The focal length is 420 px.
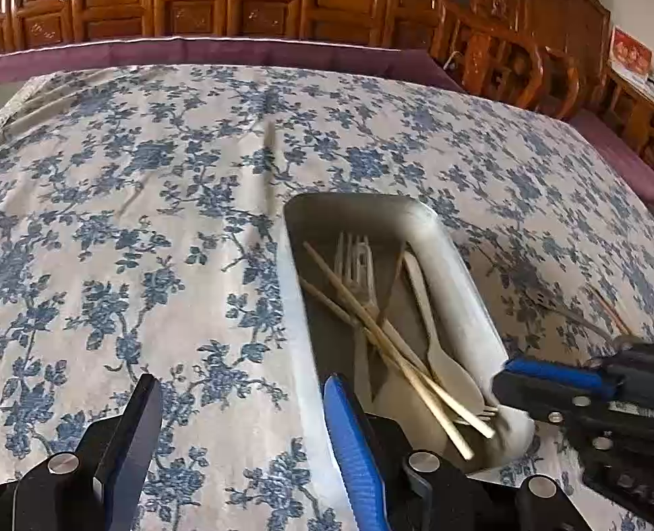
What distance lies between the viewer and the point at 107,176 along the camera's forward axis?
35.5cm

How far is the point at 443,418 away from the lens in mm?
226

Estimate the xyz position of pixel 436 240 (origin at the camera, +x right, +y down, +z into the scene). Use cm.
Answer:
(8.4, -1.9, 30.8)

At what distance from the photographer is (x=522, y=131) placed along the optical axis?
646 mm

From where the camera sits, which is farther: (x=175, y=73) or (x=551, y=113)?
(x=551, y=113)

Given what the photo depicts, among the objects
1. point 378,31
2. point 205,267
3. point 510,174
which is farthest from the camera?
point 378,31

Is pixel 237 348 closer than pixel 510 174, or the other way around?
pixel 237 348

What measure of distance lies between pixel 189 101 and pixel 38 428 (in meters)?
0.43

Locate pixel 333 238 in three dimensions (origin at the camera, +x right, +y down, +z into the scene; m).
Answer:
(0.005, -0.021, 0.323)

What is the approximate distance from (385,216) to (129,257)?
20.1 cm

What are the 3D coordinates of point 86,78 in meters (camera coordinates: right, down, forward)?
(-0.349, -0.292, 0.505)

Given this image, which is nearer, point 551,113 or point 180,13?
point 551,113

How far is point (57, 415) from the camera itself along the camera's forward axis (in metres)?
0.20

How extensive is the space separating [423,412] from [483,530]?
174mm

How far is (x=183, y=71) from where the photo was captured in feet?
1.82

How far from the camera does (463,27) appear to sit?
1052 millimetres

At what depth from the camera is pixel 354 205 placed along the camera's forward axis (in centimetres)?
31.1

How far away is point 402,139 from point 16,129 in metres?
0.49

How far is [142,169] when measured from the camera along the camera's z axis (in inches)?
14.48

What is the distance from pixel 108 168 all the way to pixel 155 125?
3.88 inches

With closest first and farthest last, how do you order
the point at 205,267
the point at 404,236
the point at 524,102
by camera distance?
the point at 205,267
the point at 404,236
the point at 524,102

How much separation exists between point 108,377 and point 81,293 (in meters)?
0.07

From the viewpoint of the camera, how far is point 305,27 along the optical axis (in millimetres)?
1125
